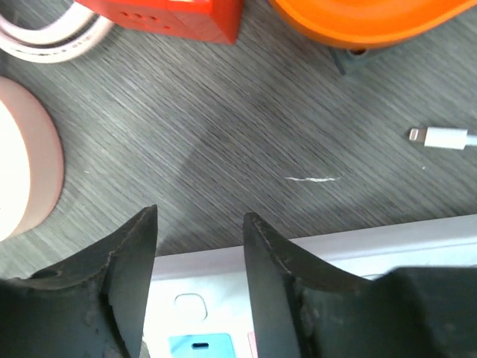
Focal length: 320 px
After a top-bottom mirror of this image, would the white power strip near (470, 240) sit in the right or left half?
right

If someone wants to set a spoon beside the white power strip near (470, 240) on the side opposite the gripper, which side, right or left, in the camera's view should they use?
right

